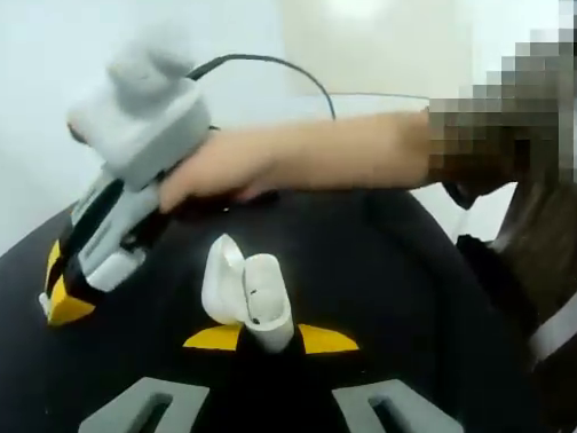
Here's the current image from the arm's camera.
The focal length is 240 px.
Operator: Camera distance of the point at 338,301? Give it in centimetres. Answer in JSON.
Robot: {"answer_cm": 14.5}
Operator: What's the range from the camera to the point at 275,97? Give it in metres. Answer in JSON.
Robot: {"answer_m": 0.608}
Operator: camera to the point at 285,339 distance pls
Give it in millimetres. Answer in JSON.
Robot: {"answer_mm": 96}
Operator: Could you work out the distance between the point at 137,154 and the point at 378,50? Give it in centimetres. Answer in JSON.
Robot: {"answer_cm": 68.6}
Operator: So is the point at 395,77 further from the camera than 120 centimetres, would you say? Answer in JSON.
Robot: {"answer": false}
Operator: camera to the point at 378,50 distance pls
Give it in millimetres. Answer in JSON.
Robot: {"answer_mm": 524}
